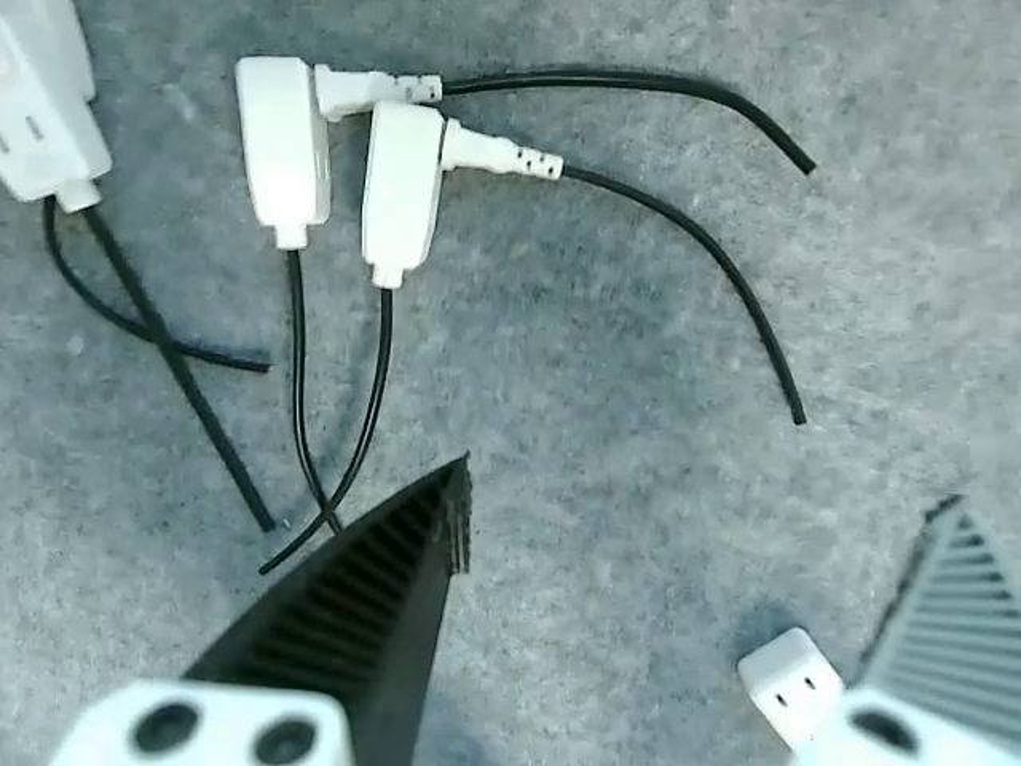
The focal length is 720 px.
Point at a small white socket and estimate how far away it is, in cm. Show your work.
Position in the image: (790, 688)
Edge pixels: (760, 709), (827, 659)
Size in the image = √((827 − 760)² + (709 − 659)²) = 84 px
Real size ≈ 2.8 cm
Distance = focal length × real size / size in the image = 720 × 2.8 / 84 = 24.0 cm
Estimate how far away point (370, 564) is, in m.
0.10
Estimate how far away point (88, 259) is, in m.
0.23
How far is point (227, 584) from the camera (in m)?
0.25
